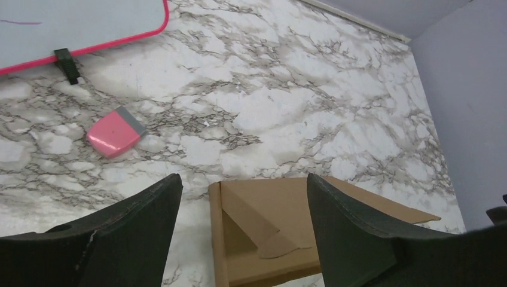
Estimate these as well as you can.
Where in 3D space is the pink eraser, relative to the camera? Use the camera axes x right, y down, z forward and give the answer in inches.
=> -6.2, -0.6, 11.3
